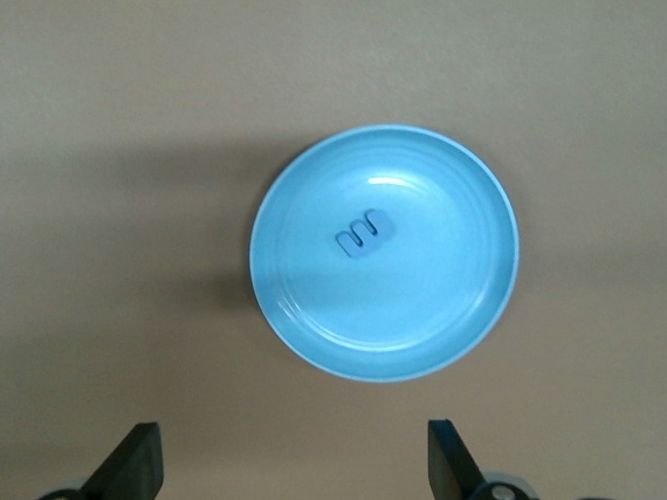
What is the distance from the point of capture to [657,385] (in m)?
0.391

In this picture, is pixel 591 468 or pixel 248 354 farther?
pixel 591 468

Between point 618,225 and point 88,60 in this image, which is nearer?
point 88,60

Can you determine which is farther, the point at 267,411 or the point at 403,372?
the point at 267,411

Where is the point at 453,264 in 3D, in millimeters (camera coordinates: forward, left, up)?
(351, -92, -11)

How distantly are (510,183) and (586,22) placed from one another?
116 millimetres

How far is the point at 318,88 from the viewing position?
0.321 m

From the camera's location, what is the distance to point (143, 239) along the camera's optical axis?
1.143 ft

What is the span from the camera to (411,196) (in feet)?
1.107

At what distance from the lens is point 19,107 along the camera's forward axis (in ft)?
1.051

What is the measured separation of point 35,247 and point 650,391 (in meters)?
0.526

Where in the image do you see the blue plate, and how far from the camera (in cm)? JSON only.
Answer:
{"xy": [418, 329], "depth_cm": 36.4}

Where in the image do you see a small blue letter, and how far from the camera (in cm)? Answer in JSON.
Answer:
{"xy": [362, 233], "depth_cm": 33.9}

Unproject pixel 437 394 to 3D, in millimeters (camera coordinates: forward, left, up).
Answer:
(390, -90, -125)

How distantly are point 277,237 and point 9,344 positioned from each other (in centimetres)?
25.0

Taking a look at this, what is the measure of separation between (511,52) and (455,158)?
0.270 ft

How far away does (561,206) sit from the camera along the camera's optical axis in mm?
347

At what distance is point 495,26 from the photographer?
31.2cm

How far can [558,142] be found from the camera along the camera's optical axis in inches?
13.13
